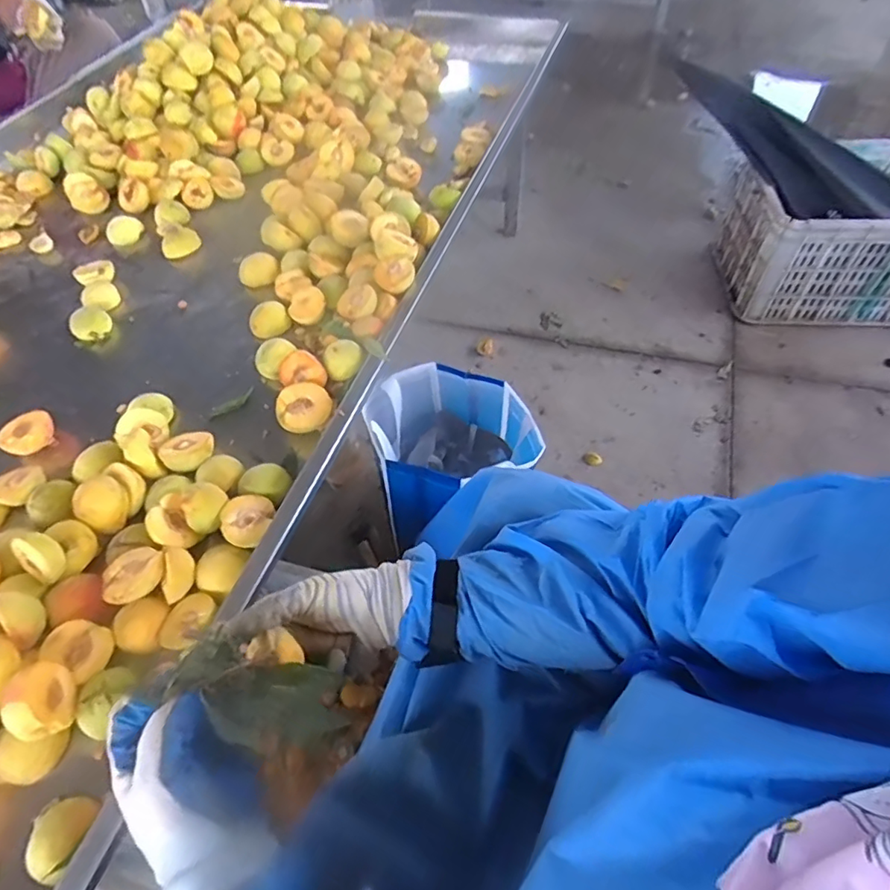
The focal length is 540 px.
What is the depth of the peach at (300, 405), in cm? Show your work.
Edges: (275, 408), (333, 408)
Physical size ≈ 7.4 cm
Size in the image = 333 - 275 = 58 px
Depth = focal length × physical size / size in the image = 540 × 7.4 / 58 = 68.9 cm
